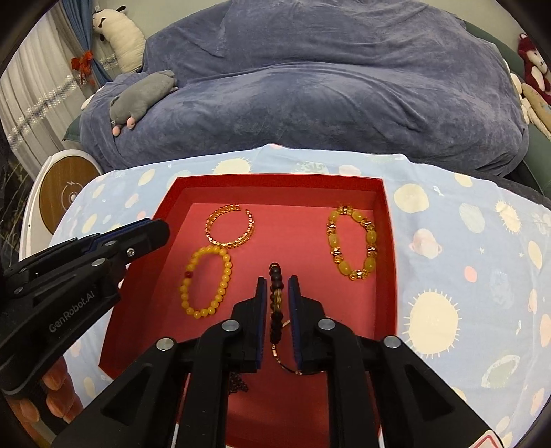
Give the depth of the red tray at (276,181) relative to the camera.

220 millimetres

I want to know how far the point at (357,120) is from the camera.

585 millimetres

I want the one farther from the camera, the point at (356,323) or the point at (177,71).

the point at (177,71)

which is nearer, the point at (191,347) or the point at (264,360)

the point at (191,347)

